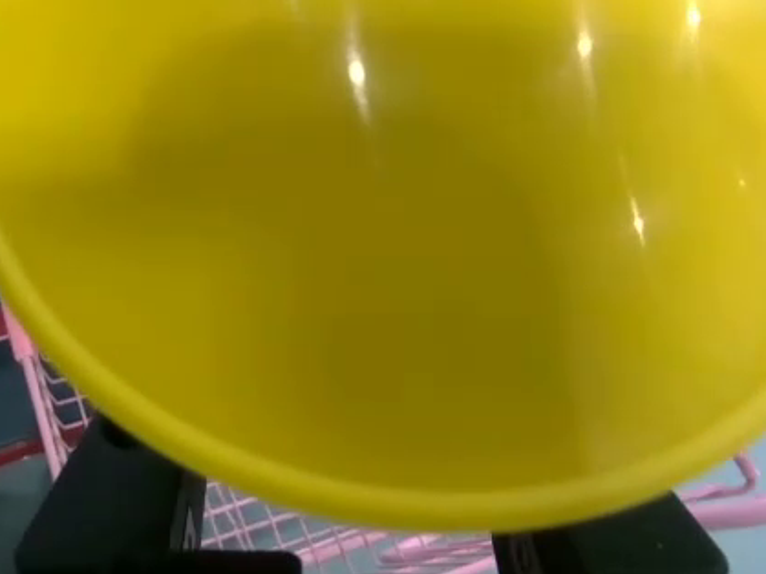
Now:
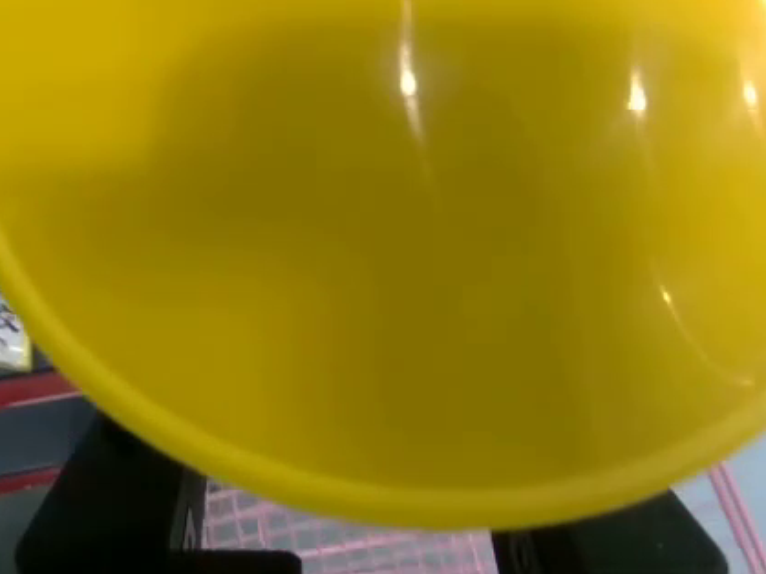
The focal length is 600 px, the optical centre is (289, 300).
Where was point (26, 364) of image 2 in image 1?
out of view
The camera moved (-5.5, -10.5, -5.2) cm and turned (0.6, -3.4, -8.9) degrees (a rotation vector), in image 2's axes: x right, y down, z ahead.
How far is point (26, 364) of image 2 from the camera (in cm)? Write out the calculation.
In image 1: out of view, so can't triangulate
Depth ≈ 68.9 cm
